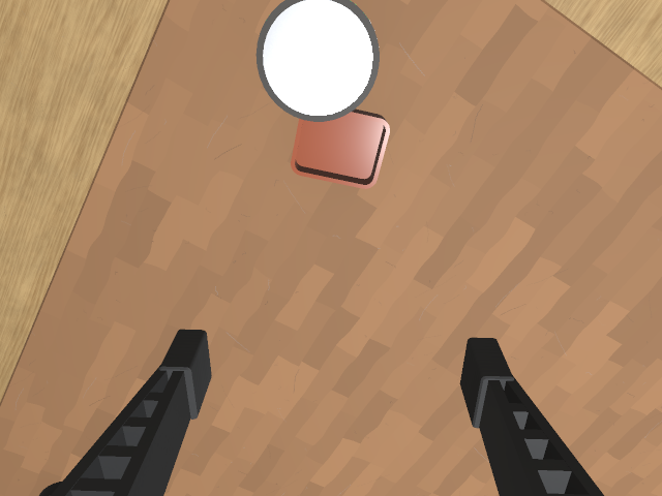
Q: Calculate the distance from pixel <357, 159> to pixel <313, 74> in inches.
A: 5.7
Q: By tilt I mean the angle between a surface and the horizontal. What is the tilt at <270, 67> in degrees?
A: 1
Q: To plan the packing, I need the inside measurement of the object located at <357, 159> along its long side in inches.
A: 2.5
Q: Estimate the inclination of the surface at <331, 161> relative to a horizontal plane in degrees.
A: 0
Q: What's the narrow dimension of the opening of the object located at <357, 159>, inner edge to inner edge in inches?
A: 2.0
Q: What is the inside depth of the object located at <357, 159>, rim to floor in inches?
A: 0.7
